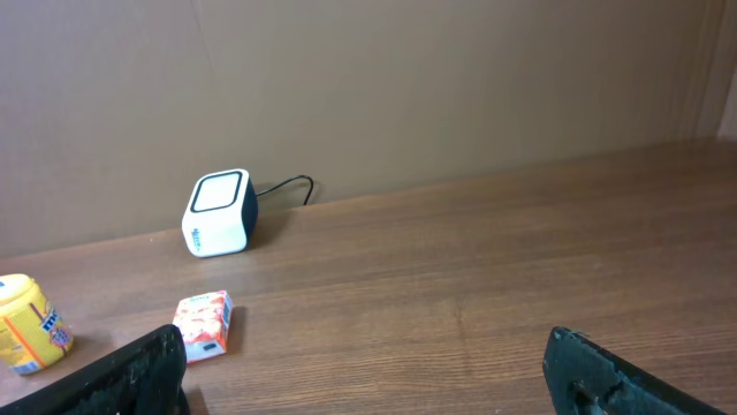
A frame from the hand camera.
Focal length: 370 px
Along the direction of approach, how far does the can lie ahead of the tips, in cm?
21.2 centimeters
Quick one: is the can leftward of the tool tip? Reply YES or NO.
YES
